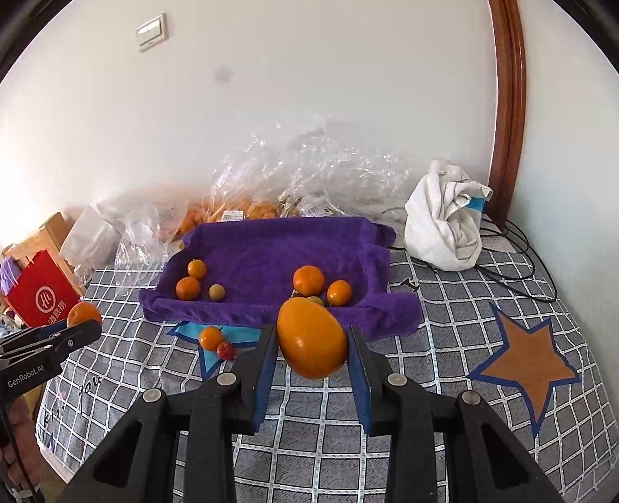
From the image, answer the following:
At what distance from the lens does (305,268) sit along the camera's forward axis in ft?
1.11

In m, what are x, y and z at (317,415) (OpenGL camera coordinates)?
(0.007, -0.167, -0.217)

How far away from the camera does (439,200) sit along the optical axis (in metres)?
0.35

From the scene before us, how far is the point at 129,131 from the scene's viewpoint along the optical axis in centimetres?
48.5

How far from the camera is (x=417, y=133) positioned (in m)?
0.48

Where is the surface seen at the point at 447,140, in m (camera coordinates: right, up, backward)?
(0.316, 0.264, -0.478)

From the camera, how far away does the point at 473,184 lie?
0.35 meters

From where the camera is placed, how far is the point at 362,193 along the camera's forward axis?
50.4cm

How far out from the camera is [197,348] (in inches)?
11.75

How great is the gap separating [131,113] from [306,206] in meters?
0.53

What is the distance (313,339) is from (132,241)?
0.53 metres

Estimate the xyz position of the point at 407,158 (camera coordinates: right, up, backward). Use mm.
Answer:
(221, 216, -516)

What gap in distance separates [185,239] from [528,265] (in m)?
0.66

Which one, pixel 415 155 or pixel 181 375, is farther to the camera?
pixel 415 155

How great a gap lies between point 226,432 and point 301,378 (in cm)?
21.6

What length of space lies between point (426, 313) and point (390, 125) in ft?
1.32

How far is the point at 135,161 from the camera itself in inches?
21.21

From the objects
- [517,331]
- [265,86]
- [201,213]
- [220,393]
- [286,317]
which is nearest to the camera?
[220,393]

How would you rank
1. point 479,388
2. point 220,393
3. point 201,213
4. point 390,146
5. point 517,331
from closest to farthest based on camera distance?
point 220,393
point 479,388
point 517,331
point 390,146
point 201,213

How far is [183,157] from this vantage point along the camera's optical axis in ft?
1.77

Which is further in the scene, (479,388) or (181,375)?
(181,375)

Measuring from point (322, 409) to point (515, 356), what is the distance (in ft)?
0.82

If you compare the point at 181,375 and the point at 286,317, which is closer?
the point at 286,317
